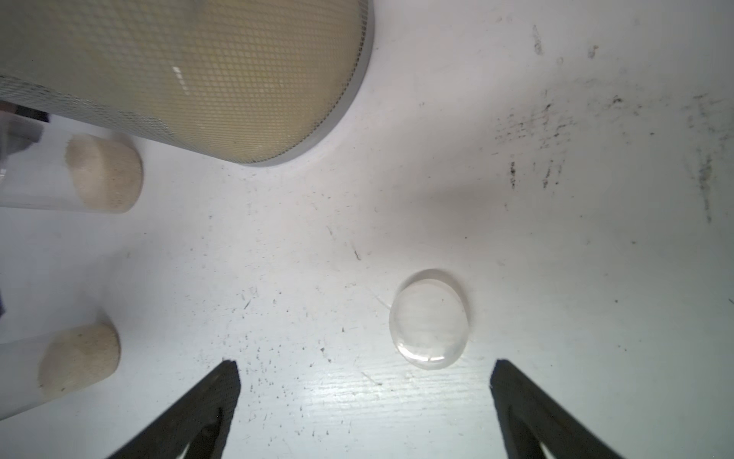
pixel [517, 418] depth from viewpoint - 8.1cm
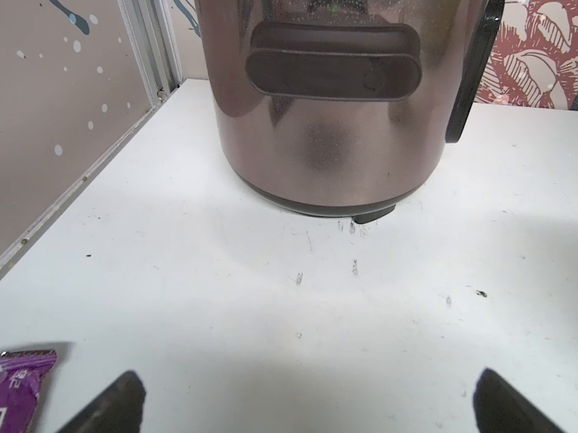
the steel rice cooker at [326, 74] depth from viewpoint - 14.1cm
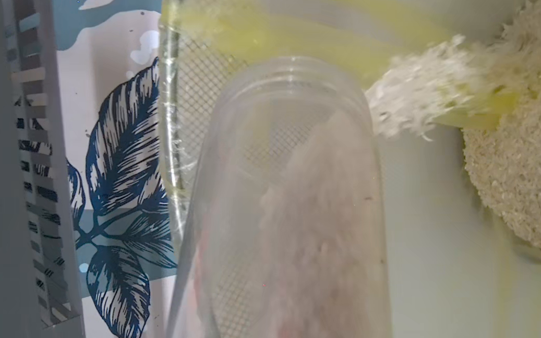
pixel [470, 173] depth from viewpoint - 29.7cm
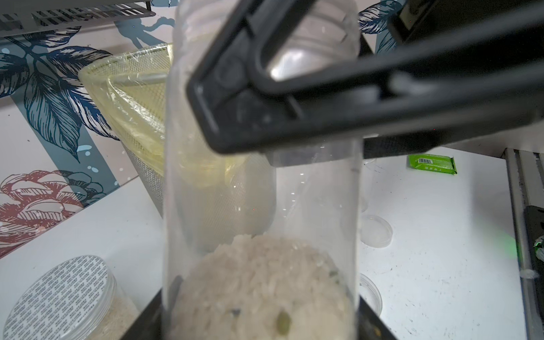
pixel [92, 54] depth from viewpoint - 46.4cm
